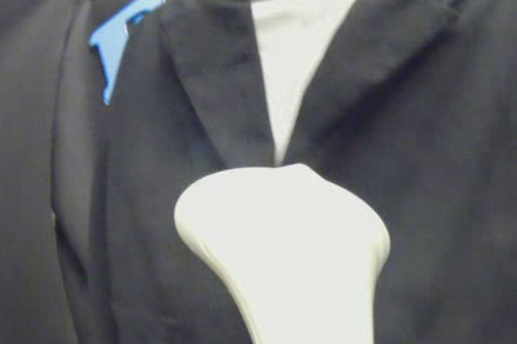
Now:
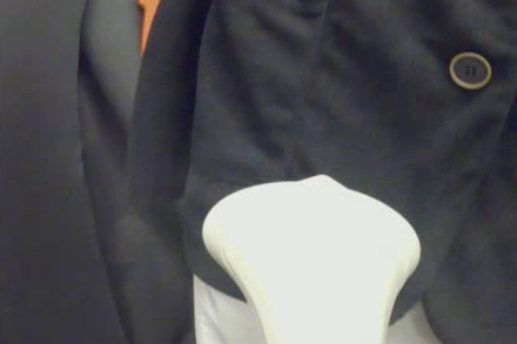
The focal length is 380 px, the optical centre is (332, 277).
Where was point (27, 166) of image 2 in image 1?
[29, 329]
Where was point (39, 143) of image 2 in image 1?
[36, 310]
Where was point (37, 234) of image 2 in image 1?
out of view
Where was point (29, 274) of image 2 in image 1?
out of view
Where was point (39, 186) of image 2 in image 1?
out of view
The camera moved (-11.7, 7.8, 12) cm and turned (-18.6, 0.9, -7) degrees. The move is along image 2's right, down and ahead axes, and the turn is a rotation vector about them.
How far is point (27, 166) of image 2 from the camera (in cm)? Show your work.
Match in image 1: (29, 329)
Lens distortion: too large to triangulate
Depth ~ 47.6 cm
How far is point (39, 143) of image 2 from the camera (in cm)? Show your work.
Match in image 1: (36, 310)
Lens distortion: too large to triangulate
Depth ~ 48.4 cm
